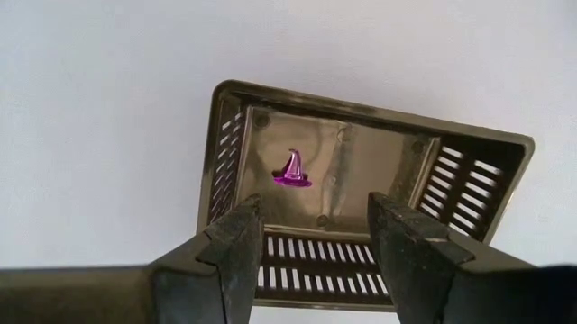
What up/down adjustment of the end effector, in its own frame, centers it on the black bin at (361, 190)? Go 2.8 cm down.
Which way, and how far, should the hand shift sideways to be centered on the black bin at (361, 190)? From here, 3.7 cm to the right.
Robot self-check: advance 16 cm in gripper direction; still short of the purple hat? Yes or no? no
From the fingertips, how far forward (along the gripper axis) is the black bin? 7.8 cm or so.
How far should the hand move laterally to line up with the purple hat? Estimate: 0.7 cm to the left.
